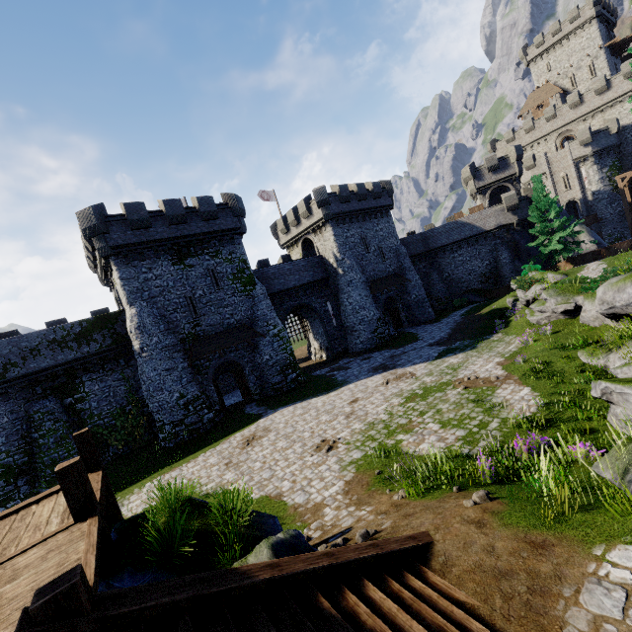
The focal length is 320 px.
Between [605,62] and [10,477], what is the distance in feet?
295

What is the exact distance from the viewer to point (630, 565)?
13.2 feet

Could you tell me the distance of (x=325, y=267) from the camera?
115ft

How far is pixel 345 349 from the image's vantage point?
35.9 m

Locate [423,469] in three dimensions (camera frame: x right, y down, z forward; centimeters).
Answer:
(333, 477, 982)

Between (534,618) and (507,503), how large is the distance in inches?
104

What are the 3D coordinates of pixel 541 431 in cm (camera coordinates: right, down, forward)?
(737, 376, 1032)

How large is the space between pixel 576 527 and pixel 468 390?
34.0 ft

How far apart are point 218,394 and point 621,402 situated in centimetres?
2349

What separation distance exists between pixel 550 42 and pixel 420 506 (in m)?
81.2

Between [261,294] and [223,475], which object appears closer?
[223,475]

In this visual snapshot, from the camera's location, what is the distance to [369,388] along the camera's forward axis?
1939 cm

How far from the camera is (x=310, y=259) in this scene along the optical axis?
112ft

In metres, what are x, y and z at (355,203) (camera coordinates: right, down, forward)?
(4.24, -12.19, 34.38)

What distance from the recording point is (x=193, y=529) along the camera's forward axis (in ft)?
18.5

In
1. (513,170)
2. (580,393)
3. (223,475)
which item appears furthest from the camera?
(513,170)

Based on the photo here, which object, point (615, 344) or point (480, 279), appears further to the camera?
point (480, 279)

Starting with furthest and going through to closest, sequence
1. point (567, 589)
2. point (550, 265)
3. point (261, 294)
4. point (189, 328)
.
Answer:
point (550, 265), point (261, 294), point (189, 328), point (567, 589)

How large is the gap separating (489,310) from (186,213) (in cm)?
2800

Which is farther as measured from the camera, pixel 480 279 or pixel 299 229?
pixel 480 279

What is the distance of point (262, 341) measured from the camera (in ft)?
87.3

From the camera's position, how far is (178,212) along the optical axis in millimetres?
23609

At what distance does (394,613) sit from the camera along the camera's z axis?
12.5 ft
